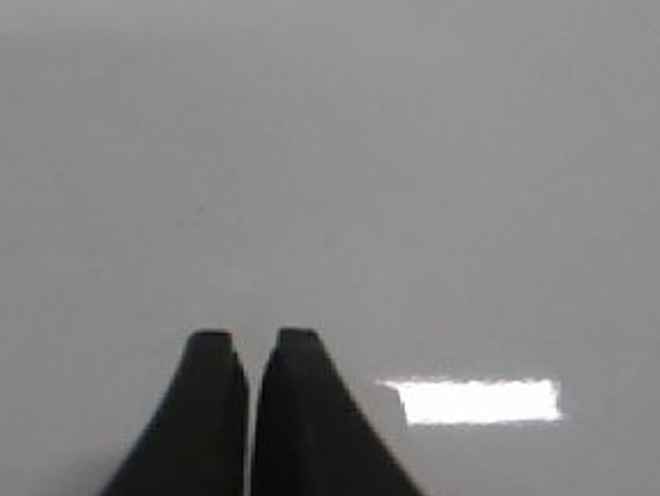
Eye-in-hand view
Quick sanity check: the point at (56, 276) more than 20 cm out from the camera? No.
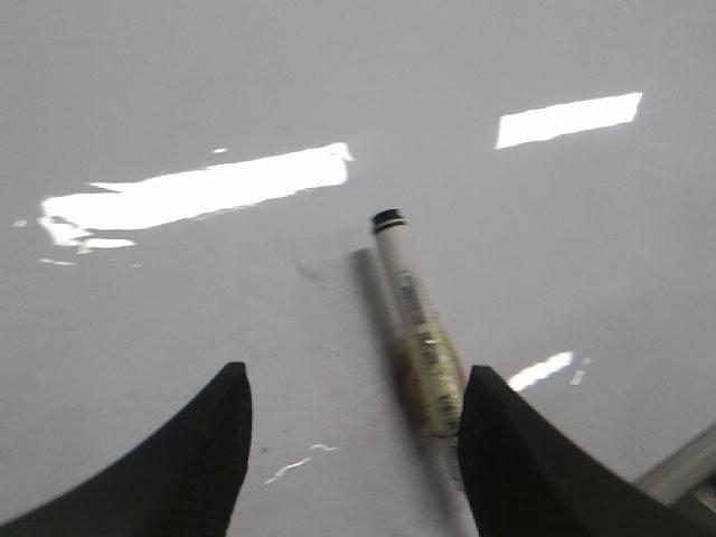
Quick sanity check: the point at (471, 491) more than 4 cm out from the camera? Yes.
